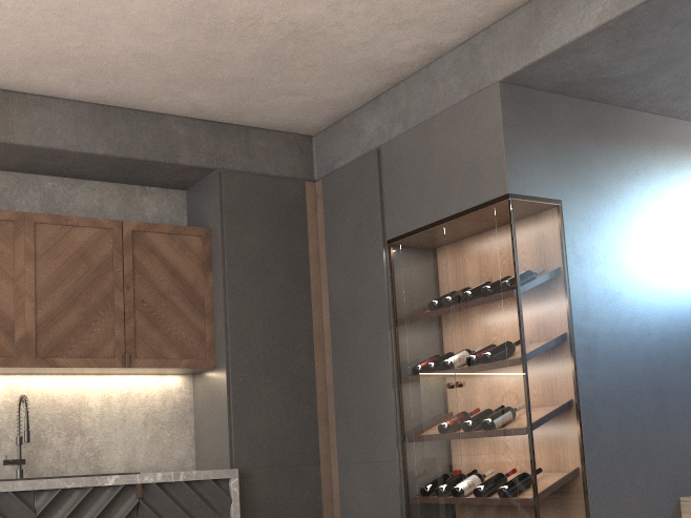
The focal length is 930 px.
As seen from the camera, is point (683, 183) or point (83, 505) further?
point (683, 183)

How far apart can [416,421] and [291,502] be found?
997 mm

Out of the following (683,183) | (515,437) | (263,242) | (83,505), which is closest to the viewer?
(515,437)

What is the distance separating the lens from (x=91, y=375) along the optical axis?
543cm

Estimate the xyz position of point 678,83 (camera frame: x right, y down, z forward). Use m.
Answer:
(1.66, -0.87, 4.82)

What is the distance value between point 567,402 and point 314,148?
97.8 inches

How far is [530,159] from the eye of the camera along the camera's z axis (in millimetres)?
4639

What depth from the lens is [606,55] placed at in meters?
4.42

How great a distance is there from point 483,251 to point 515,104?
731 mm

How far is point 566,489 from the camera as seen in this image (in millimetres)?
4329

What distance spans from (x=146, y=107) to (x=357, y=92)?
1.23 meters

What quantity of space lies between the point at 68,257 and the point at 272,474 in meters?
1.72

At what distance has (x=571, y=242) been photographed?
4.68 metres

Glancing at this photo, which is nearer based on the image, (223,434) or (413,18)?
(413,18)

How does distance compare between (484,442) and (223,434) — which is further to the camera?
(223,434)

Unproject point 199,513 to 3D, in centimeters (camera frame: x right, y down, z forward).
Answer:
(-81, 141, 503)

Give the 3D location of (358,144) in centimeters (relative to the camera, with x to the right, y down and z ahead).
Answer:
(8, -68, 563)

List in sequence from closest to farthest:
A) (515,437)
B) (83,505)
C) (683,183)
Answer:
(515,437)
(83,505)
(683,183)

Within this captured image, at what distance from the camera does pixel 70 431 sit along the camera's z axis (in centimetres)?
529

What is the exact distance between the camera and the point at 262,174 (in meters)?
5.81

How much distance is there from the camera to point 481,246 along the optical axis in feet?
15.3

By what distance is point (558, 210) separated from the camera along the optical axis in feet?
15.3

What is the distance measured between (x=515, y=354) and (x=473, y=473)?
0.66 meters
